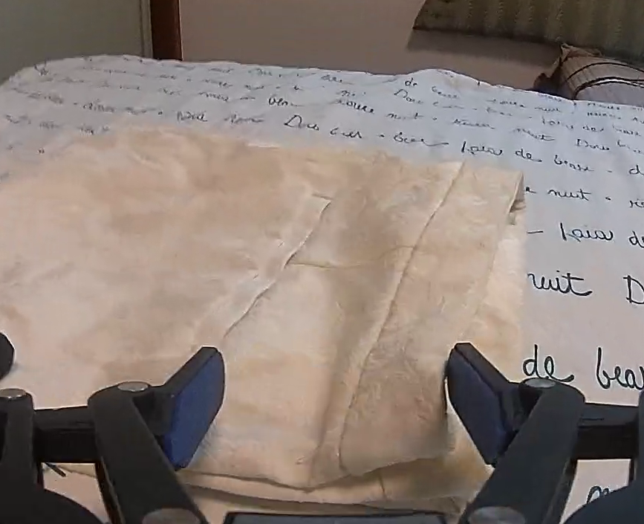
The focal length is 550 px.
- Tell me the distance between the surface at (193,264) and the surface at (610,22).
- 1323 mm
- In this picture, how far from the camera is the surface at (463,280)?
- 191 mm
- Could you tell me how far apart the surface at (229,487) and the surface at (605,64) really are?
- 1188 mm
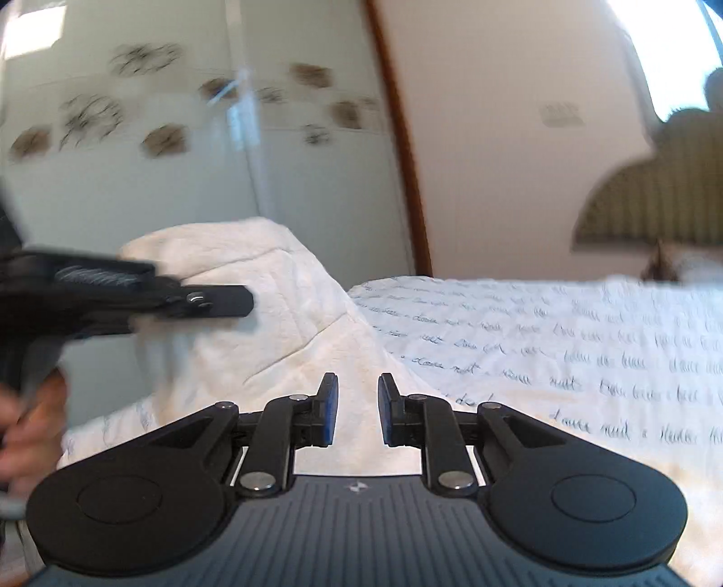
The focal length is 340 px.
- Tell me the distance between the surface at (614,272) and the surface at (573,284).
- 812 mm
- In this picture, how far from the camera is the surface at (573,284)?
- 594 mm
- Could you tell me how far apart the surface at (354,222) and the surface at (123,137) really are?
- 917 mm
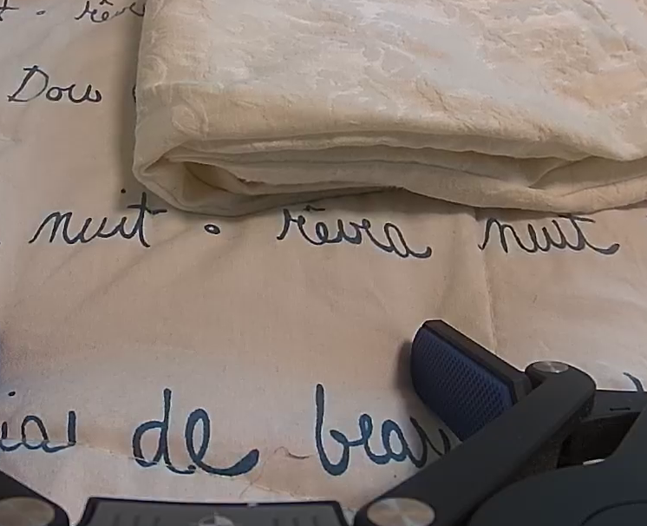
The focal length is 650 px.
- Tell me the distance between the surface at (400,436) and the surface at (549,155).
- 92 mm
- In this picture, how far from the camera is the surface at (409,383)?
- 144 mm
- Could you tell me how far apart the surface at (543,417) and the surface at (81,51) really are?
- 213 mm
